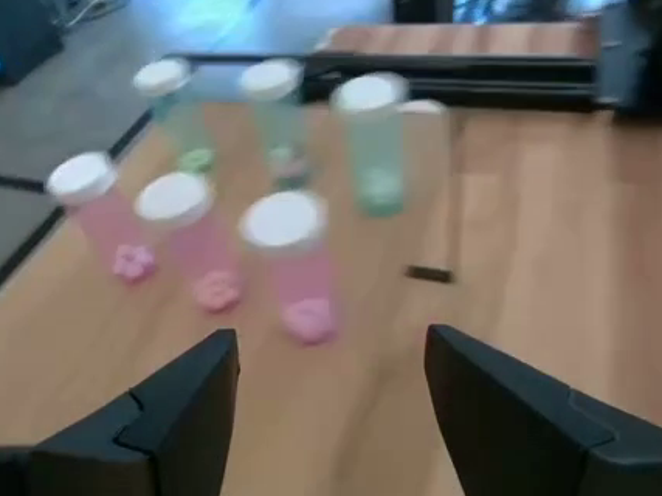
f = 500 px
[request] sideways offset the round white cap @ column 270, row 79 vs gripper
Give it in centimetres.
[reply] Left 1.7 cm.
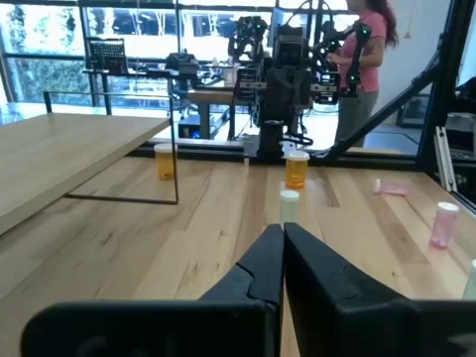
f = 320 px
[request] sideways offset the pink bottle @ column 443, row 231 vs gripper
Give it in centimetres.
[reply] Right 25.5 cm.
